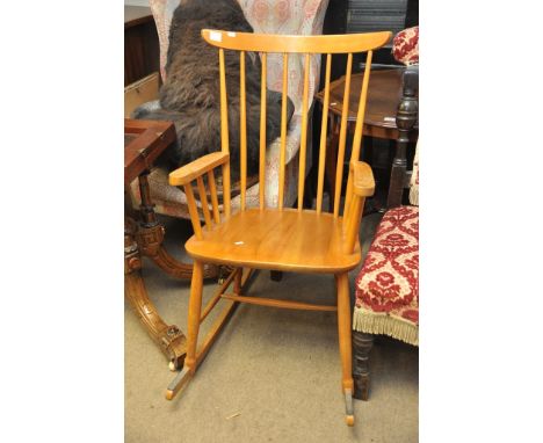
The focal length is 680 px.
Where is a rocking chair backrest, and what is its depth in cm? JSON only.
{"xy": [294, 48], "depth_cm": 199.0}
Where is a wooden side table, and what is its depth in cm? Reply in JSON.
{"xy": [150, 234], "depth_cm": 221.1}
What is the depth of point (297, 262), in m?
1.78
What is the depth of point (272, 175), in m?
2.35
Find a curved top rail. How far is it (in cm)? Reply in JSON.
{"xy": [295, 41], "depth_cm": 198.8}
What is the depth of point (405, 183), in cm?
206.2
